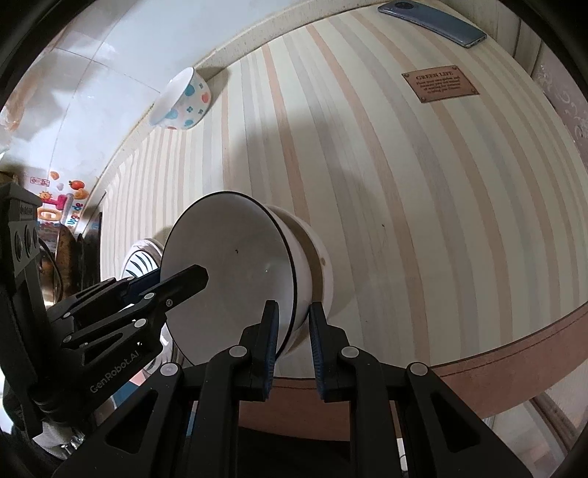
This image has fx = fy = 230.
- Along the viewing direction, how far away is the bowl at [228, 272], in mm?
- It's 178 mm away.
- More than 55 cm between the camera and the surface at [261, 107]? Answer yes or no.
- No
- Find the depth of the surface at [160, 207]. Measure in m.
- Close to 0.329 m.
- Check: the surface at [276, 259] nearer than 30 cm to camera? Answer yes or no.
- Yes
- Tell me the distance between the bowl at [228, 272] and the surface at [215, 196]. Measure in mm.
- 69 mm or so.
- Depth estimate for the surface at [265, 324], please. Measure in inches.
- 3.9 in from the camera.
